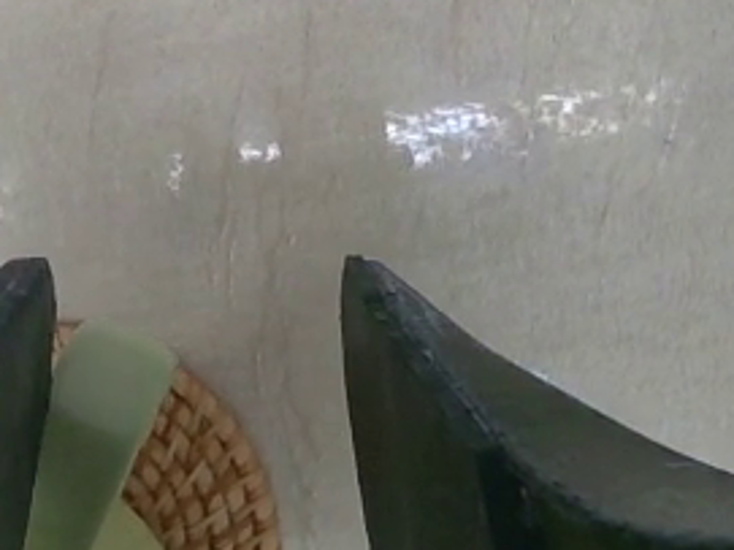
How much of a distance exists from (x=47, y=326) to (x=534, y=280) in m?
0.130

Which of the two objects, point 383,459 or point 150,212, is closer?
point 383,459

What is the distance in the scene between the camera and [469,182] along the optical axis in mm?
244

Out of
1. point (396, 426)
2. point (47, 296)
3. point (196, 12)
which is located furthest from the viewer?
point (196, 12)

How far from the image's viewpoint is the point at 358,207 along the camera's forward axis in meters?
0.244

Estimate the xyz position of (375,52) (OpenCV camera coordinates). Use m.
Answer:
(0.002, -0.050, 0.239)

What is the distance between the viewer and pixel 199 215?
242mm

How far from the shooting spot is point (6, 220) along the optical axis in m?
0.240

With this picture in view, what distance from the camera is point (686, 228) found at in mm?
248

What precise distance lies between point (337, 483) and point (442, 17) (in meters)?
0.109

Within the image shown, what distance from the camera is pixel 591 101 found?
0.243m

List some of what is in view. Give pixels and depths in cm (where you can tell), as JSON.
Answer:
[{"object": "woven coaster", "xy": [231, 532], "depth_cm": 24.7}, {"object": "pale green cup", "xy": [98, 505]}]

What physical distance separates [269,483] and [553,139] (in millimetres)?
101

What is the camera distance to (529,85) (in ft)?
0.794

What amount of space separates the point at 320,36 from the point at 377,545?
0.465 feet

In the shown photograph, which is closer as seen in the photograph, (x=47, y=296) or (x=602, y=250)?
(x=47, y=296)

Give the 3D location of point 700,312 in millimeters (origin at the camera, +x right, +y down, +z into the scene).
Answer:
(72, 8, 251)

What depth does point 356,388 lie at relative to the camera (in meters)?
0.138
